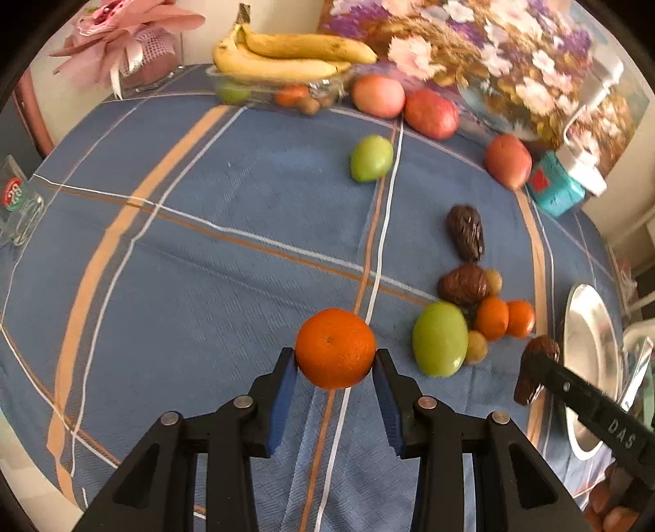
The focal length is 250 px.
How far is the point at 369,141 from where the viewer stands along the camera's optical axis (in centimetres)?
20.4

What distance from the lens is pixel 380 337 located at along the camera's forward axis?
0.171 metres

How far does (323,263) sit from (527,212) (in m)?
0.309

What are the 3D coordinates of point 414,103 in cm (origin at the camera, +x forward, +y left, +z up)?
(25.4, -11.0, 24.3)

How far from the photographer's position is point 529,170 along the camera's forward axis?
244mm

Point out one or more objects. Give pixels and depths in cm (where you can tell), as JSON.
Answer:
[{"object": "smaller green fruit", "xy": [371, 158], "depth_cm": 20.4}, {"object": "flower painting", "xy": [471, 49]}, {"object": "pink bouquet", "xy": [123, 37]}, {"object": "glass", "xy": [18, 208]}]

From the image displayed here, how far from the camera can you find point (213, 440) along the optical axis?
55 mm

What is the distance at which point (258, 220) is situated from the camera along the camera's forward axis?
18.9 cm

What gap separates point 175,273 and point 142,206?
0.089 metres

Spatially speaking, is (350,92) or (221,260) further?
(350,92)

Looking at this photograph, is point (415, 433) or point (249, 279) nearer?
point (415, 433)

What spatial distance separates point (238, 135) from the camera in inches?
8.90

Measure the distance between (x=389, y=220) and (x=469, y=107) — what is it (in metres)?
0.282

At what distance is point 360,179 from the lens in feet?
0.713

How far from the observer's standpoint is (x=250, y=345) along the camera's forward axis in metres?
0.154

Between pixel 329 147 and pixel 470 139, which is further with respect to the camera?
pixel 470 139

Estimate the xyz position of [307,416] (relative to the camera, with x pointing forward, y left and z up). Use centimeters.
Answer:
(14.4, 1.5, -8.2)

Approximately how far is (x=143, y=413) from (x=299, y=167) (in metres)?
0.244
